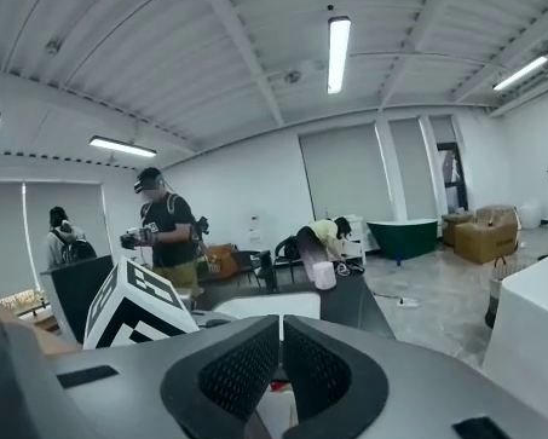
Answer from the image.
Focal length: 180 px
> Less than 6 metres between the lens and the spot at (249, 212)?
Yes.
> How far does the spot at (369, 123) lie from the point of view of this shot, in m? A rough figure will do.
Approximately 3.1 metres.
> How much distance separates the camera from the spot at (274, 120), in m? A rough figure will do.
Approximately 3.2 metres.
